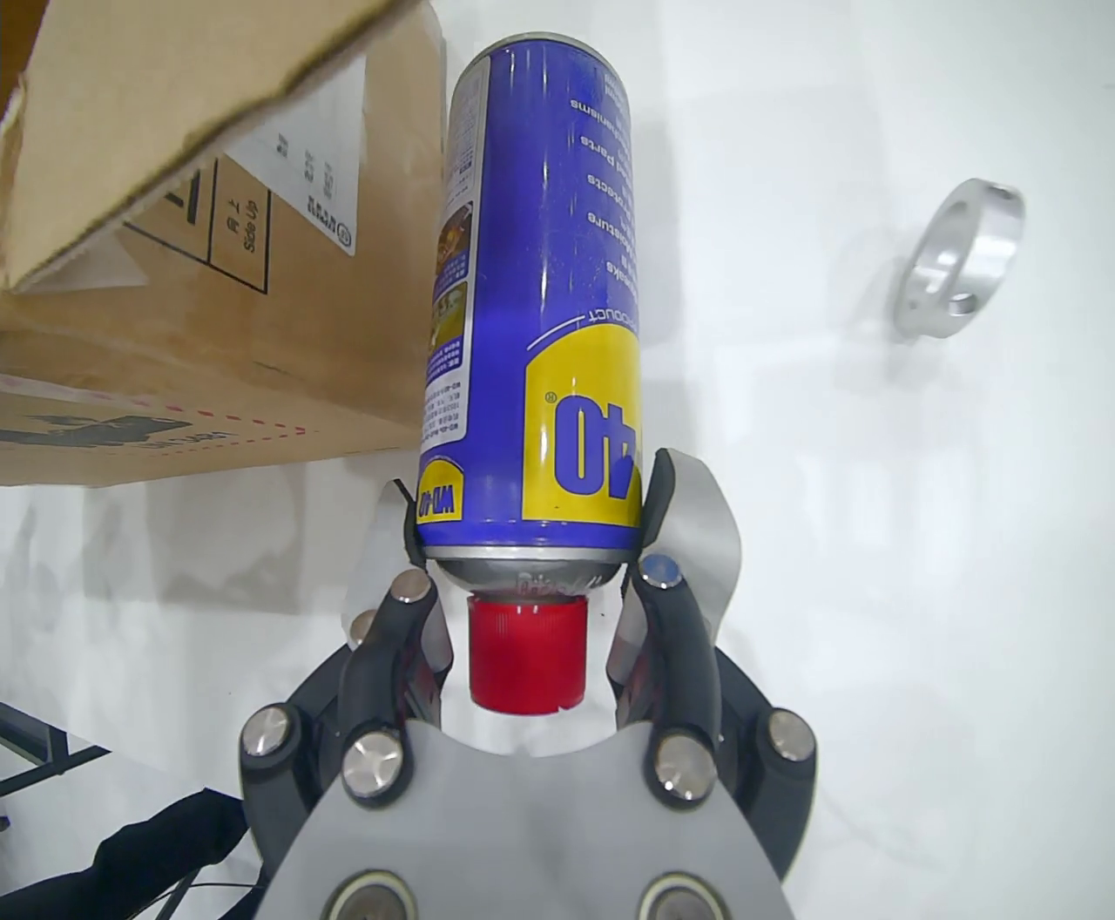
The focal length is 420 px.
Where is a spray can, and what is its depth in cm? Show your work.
Location: (540, 260)
Edge pixels: (428, 372), (638, 372)
Apparent size = 638 - 428 = 210 px
True size ≈ 5.4 cm
Distance from the camera = focal length · true size / apparent size = 420 · 5.4 / 210 = 10.8 cm
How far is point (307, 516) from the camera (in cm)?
23.0
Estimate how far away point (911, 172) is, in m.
0.165
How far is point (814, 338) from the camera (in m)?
0.172
